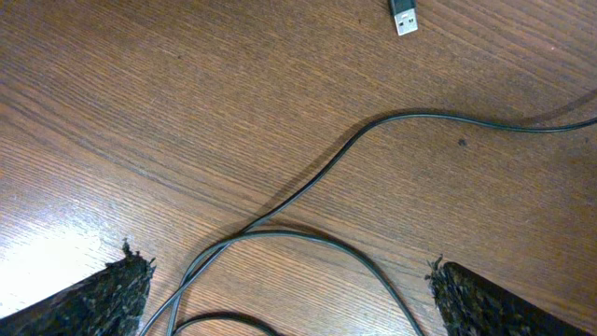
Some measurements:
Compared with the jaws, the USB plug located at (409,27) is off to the right.
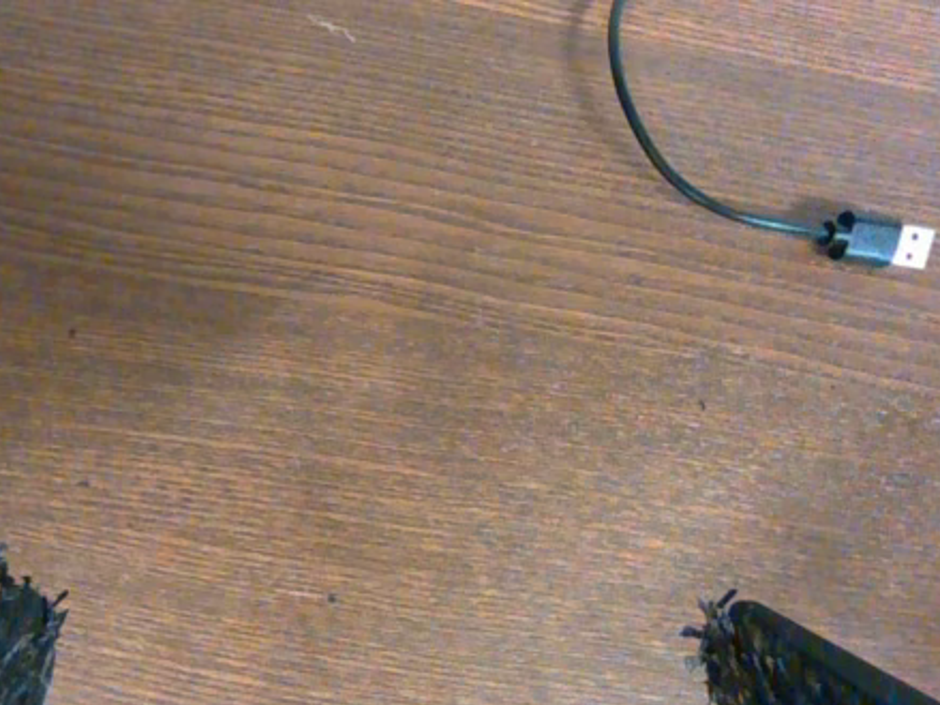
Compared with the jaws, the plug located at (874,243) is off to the right.
